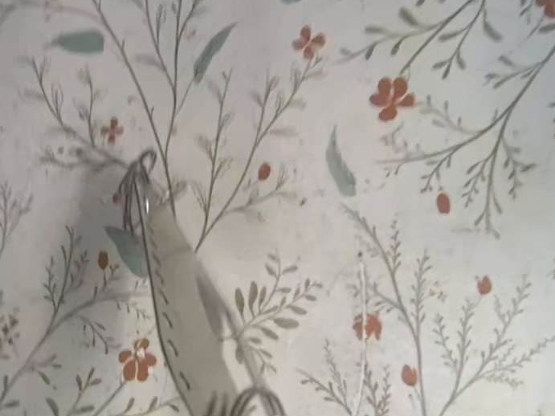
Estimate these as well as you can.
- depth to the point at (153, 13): 11.2 inches
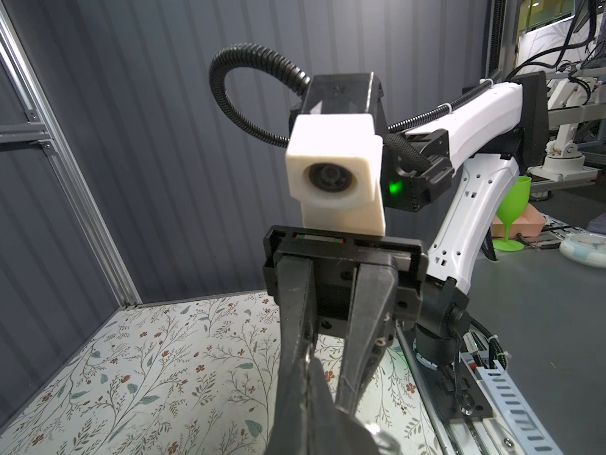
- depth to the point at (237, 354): 20.1 inches
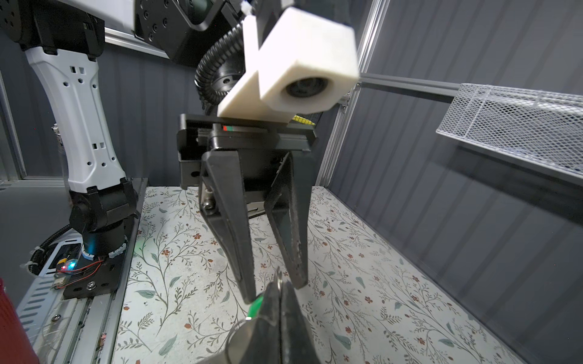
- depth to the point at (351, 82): 3.1 inches
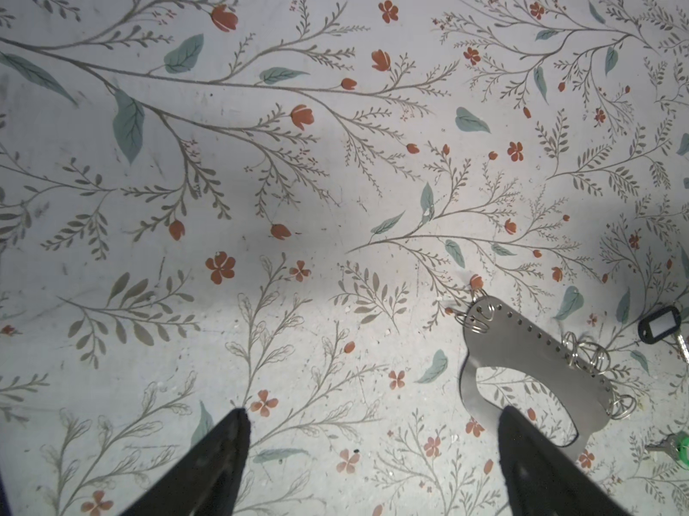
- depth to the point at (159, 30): 7.4 inches
